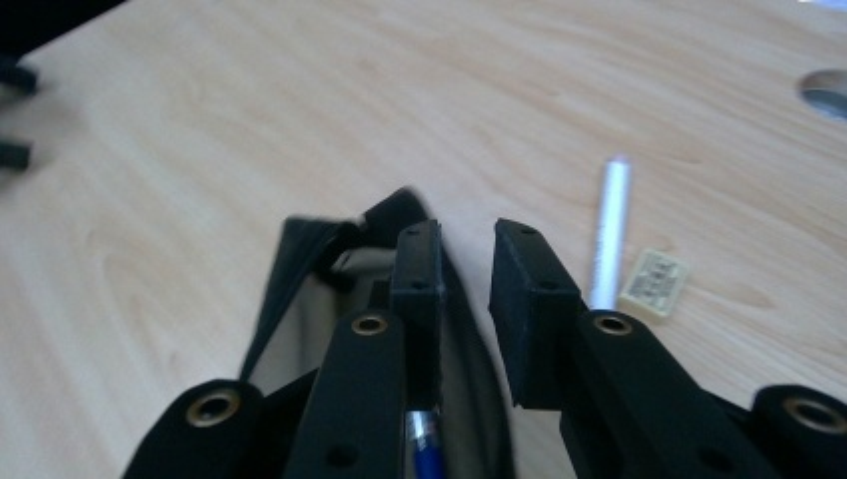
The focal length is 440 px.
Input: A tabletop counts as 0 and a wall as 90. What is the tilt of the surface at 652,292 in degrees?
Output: around 3 deg
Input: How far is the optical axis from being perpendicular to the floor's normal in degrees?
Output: around 58 deg
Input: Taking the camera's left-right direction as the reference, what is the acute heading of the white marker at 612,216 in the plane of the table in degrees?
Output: around 72 deg
